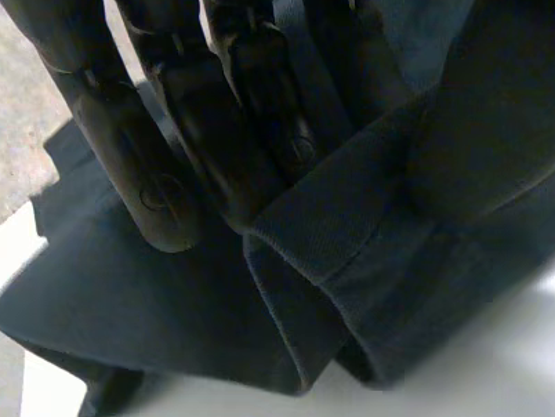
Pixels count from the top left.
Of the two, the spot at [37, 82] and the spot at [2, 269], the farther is the spot at [37, 82].
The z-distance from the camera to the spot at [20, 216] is 593 mm.
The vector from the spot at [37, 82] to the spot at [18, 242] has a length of 182 mm.
